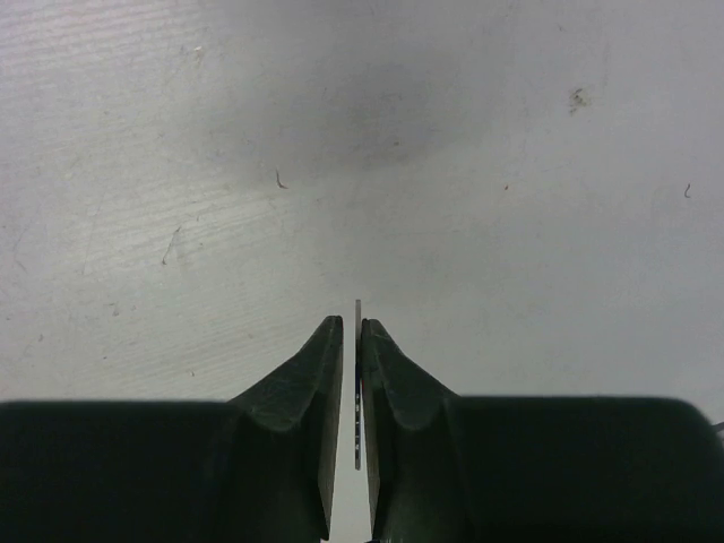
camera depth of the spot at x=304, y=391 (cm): 8.3
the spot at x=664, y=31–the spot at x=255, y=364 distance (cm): 25.9
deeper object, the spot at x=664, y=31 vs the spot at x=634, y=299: spot at x=634, y=299
